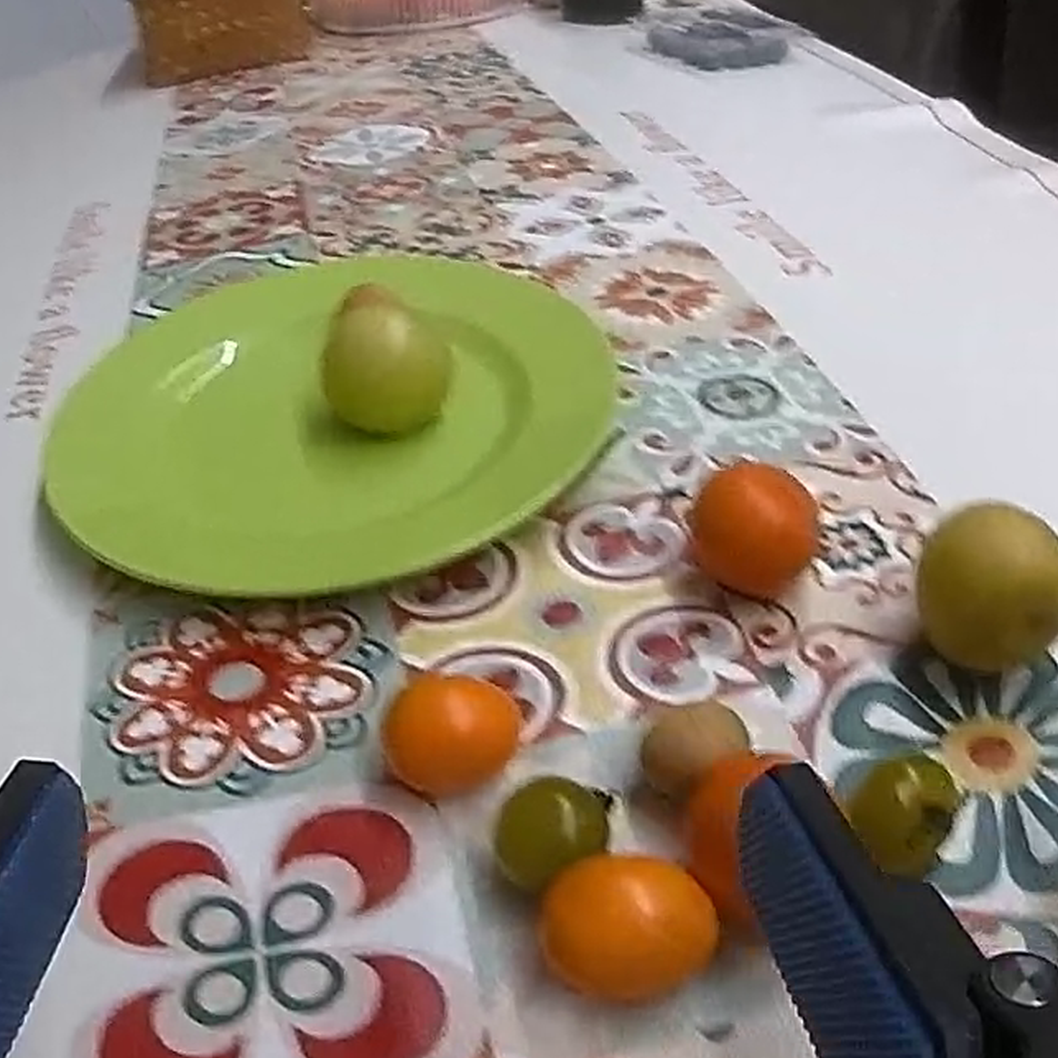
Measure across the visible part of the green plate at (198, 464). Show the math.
True size ≈ 21.2 cm
Edges: (42, 485), (614, 371)
Size in pixels = √((614 - 42)² + (485 - 371)²) = 583 px
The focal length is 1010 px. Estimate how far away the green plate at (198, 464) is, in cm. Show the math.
Distance = focal length × true size / size in pixels = 1010 × 21.2 / 583 = 36.7 cm
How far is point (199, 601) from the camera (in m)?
0.33
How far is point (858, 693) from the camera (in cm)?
26.1
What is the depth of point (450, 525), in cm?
31.3
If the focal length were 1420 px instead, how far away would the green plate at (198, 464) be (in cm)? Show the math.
Distance = focal length × true size / size in pixels = 1420 × 21.2 / 583 = 51.6 cm
